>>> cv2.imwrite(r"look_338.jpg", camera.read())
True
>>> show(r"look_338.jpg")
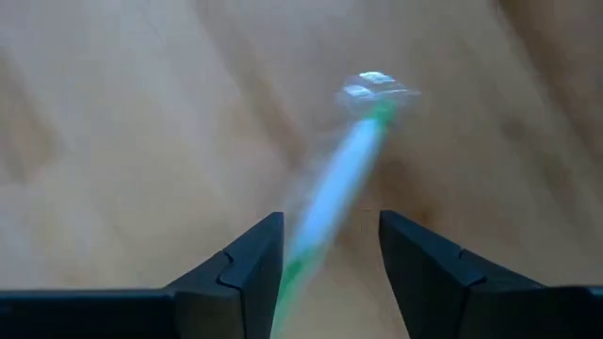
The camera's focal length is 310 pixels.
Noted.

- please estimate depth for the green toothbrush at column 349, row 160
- 4.8 inches.
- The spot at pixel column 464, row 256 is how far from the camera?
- 2.8 inches.
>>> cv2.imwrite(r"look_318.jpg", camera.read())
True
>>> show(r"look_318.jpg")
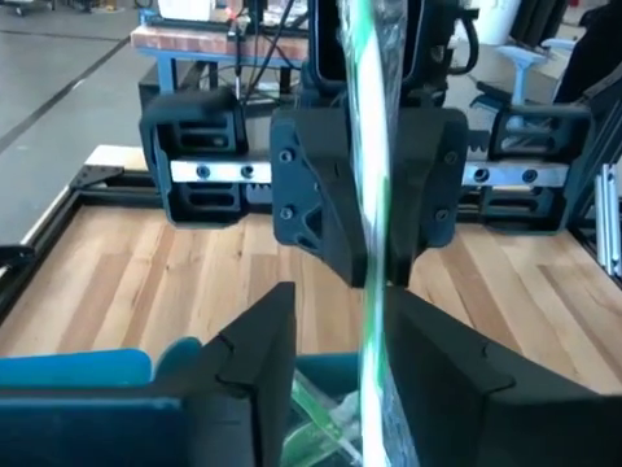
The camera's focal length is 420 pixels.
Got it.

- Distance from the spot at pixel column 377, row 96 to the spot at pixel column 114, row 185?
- 23.0 inches.
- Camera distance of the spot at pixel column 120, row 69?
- 141.6 inches.
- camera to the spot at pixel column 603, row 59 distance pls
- 66.7 inches.
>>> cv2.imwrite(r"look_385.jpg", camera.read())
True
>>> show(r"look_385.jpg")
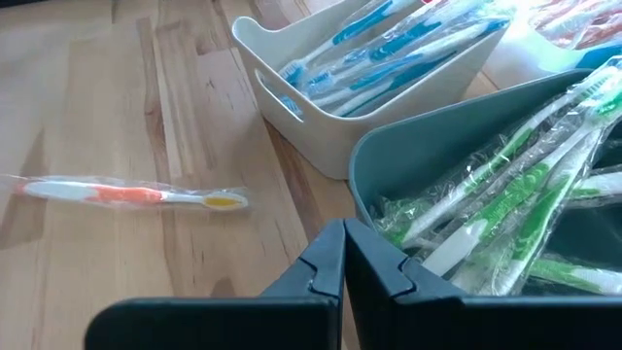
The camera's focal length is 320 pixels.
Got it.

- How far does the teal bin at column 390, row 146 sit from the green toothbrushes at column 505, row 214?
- 3.1 inches.
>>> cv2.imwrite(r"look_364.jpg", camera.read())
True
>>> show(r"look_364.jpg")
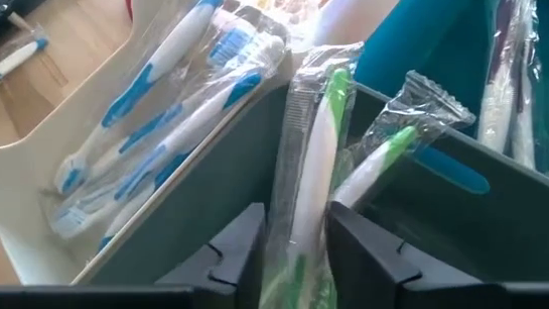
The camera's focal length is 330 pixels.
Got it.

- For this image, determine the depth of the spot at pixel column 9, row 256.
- 7.2 inches.
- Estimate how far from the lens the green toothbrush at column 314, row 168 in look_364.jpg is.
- 4.7 inches.
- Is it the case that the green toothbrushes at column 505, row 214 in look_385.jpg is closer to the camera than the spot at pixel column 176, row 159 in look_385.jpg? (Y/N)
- Y.
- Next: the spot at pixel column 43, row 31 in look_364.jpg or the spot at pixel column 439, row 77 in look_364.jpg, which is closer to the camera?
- The spot at pixel column 439, row 77 in look_364.jpg.
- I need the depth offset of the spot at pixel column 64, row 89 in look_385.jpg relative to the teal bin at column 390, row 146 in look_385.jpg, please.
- 4.7 inches.
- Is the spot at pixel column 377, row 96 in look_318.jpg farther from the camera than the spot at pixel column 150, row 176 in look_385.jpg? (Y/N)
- N.
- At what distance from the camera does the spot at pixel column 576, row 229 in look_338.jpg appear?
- 4.6 inches.
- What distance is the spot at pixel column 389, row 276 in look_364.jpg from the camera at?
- 2.4 inches.
